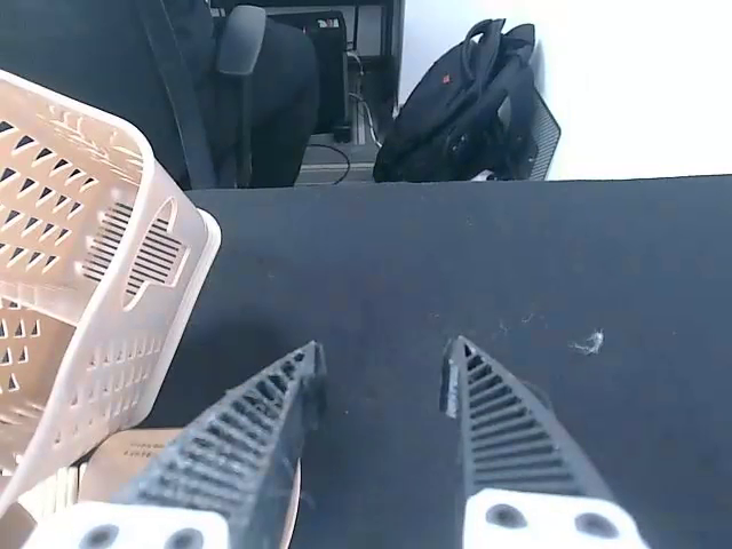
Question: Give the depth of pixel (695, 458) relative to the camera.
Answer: 28.1 centimeters

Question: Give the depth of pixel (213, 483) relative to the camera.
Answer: 8.5 centimeters

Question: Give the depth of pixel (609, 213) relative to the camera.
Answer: 39.4 centimeters

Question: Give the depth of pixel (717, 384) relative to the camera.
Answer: 30.6 centimeters

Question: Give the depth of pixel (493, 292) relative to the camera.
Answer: 35.8 centimeters

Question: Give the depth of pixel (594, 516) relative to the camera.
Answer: 7.6 centimeters

